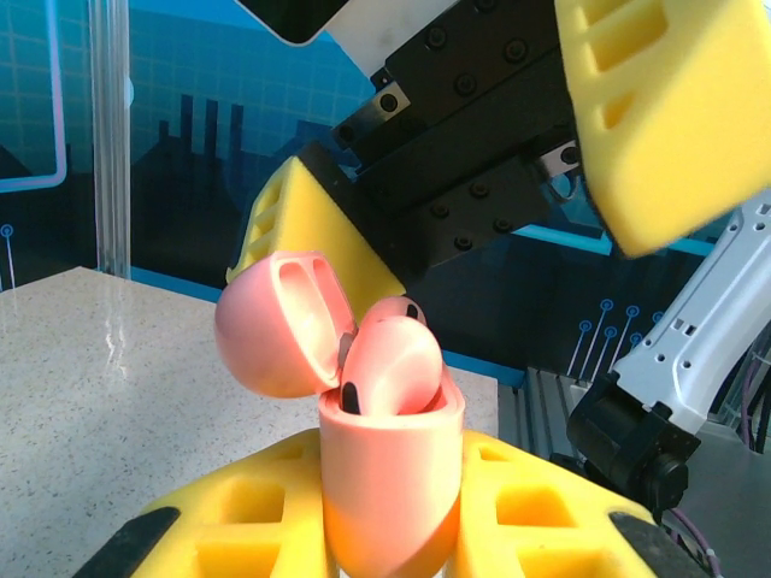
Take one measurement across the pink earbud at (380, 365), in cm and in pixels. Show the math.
Physical size ~ 1.4 cm
Endpoints: (345, 365), (442, 365)
Size in the image = 442 - 345 = 97 px
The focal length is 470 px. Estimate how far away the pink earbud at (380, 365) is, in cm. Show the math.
Depth = focal length * physical size / size in the image = 470 * 1.4 / 97 = 6.8 cm
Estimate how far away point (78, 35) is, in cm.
67.6
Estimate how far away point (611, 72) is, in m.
0.069
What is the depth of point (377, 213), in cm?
16.5
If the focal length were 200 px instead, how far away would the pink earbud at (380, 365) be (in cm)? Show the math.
Depth = focal length * physical size / size in the image = 200 * 1.4 / 97 = 2.9 cm
